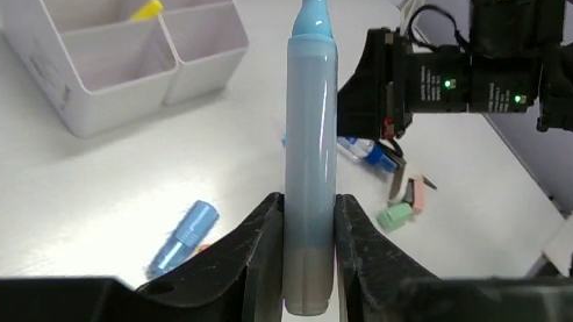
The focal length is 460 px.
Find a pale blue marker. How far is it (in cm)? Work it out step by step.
Location: (310, 134)
Edge pixels: (285, 142), (336, 142)
Apparent size = 336 - 285 = 51 px
Physical size ≈ 1.5 cm
Depth = focal length × physical size / apparent size = 460 × 1.5 / 51 = 13.5 cm
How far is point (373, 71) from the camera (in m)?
0.408
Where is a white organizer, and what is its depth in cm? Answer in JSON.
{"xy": [81, 105], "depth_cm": 38.0}
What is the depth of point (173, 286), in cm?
7.5
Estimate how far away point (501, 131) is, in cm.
87.0
